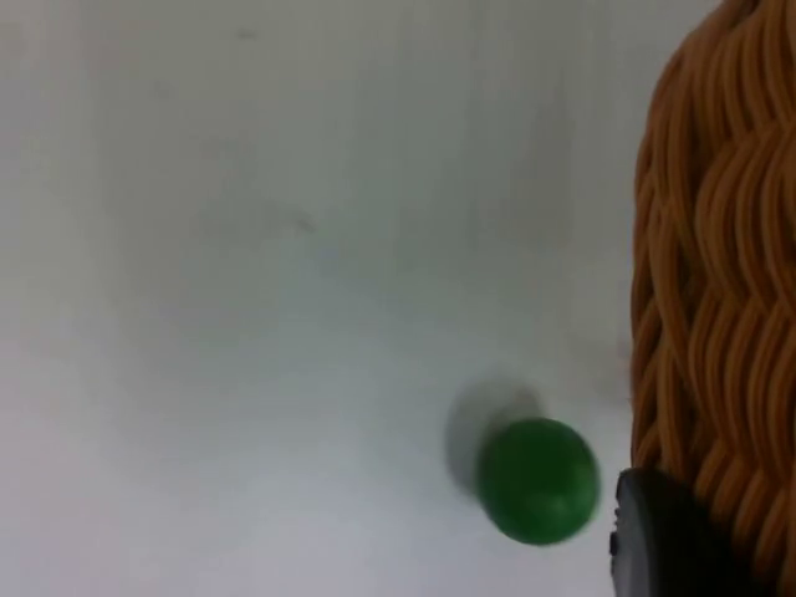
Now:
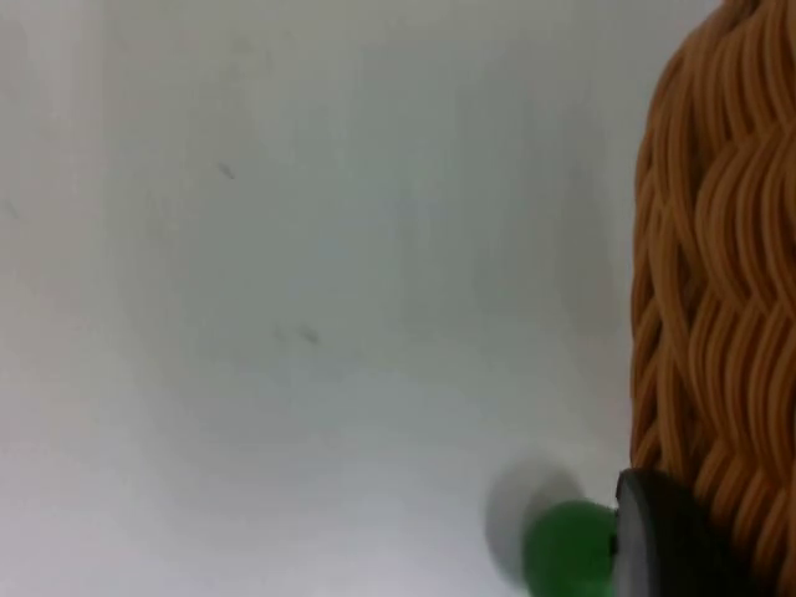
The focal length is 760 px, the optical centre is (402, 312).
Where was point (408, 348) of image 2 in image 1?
[389, 253]
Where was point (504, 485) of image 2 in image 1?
[467, 402]
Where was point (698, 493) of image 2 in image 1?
on the gripper
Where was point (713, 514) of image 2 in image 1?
on the gripper
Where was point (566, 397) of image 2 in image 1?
[538, 321]
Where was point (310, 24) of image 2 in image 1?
out of view
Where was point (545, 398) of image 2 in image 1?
[518, 320]
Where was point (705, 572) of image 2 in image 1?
on the gripper
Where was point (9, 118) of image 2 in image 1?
out of view
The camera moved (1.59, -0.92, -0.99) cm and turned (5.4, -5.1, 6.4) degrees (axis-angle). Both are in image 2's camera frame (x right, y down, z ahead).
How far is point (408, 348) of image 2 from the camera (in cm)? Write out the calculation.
Match in image 1: (389, 253)
Lens distortion: small
Without the rotation = (389, 253) rotated by (-5.4, 5.1, -6.4) degrees = (454, 323)
Disparity in x = 454 − 408 = 46 px
Pixels from centre = 454 − 402 = 52 px
Depth = (focal length × move right − pixels from centre × move ahead) ÷ disparity = (760 × 1.59 − 52 × (-0.99)) ÷ 46 = (1208.4 − (-51.48)) ÷ 46 = 1259.88 ÷ 46 = 27.4 cm
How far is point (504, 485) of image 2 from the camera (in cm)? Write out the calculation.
Match in image 1: (467, 402)
Lens distortion: small
Without the rotation = (467, 402) rotated by (-5.4, 5.1, -6.4) degrees = (551, 465)
Disparity in x = 551 − 504 = 47 px
Pixels from centre = 551 − 402 = 149 px
Depth = (focal length × move right − pixels from centre × move ahead) ÷ disparity = (760 × 1.59 − 149 × (-0.99)) ÷ 47 = (1208.4 − (-147.51)) ÷ 47 = 1355.91 ÷ 47 = 28.8 cm
